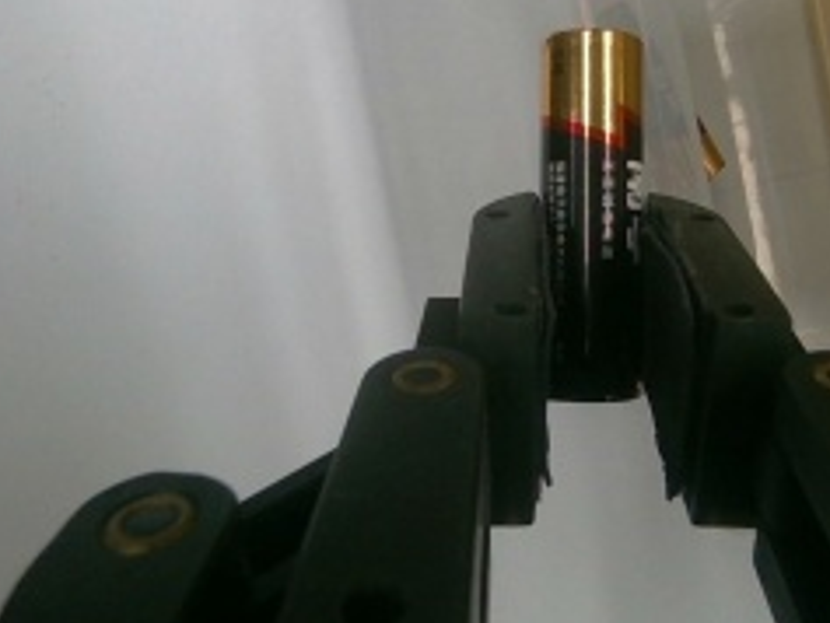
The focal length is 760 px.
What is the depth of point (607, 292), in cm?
9.1
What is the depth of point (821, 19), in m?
0.231
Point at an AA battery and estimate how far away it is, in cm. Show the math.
Pixel: (590, 57)
Opposite edges: (548, 215), (639, 215)
Size in the image = 639 - 548 = 91 px
Real size: about 1.1 cm
Depth = focal length * real size / size in the image = 760 * 1.1 / 91 = 9.2 cm
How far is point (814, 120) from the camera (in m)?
0.235
